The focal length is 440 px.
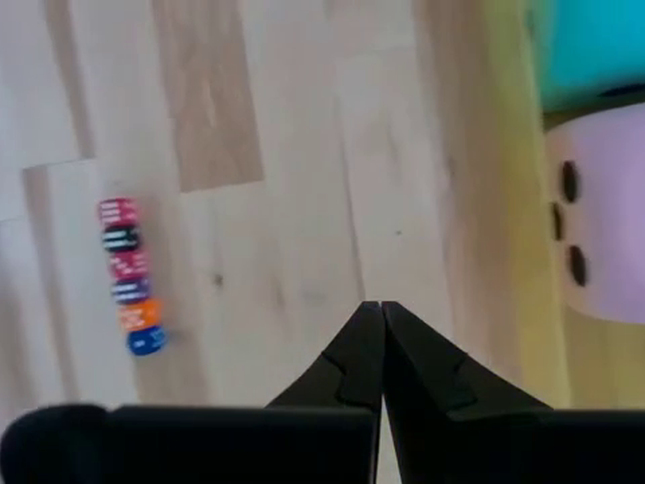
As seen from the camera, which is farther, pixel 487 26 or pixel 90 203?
pixel 90 203

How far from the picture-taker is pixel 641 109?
143 mm

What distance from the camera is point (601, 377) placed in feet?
0.730

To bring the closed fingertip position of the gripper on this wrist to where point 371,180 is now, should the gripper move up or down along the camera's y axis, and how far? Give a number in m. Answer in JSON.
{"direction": "up", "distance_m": 0.051}

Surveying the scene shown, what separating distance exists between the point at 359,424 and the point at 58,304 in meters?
0.263

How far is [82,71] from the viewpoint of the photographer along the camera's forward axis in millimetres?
241

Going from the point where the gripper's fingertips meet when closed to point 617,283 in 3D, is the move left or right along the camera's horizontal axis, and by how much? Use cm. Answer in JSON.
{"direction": "right", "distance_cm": 8.7}

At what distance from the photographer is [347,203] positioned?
0.231 metres

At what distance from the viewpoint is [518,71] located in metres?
0.218

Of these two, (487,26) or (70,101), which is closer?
(487,26)

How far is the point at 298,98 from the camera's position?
0.755 ft

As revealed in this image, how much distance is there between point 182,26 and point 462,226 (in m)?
0.181

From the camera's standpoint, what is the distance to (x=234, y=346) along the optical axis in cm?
24.2

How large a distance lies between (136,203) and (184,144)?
4.2 centimetres

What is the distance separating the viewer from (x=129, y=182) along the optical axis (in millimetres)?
242

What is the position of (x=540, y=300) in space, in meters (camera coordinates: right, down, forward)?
(0.114, 0.030, 0.223)

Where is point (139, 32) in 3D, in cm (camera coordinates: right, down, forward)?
(-9.7, -11.1, 23.7)

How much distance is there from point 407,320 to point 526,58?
0.612 ft

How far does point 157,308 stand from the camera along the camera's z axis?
245 mm

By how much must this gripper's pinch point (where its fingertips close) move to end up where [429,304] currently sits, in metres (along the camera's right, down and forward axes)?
(0.041, 0.014, 0.121)

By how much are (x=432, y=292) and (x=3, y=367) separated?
0.245 m

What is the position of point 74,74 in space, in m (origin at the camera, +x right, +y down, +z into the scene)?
(-0.133, -0.090, 0.242)

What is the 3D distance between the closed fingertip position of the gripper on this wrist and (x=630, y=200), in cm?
9.8

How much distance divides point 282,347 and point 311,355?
0.052ft
